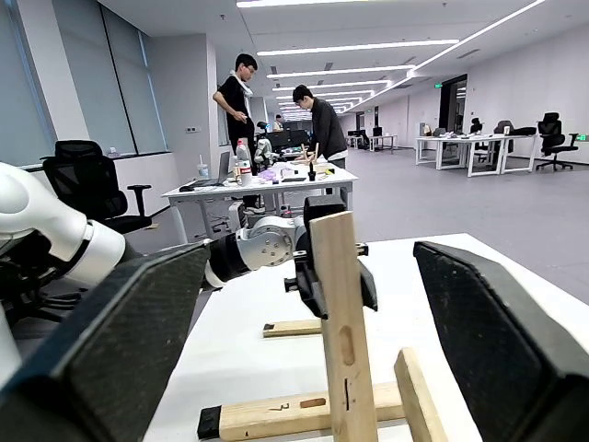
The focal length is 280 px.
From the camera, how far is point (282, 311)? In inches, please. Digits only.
21.4
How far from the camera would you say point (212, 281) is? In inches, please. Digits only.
14.8
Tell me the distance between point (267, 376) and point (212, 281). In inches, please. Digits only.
6.2
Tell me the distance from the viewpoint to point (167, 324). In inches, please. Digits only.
2.9
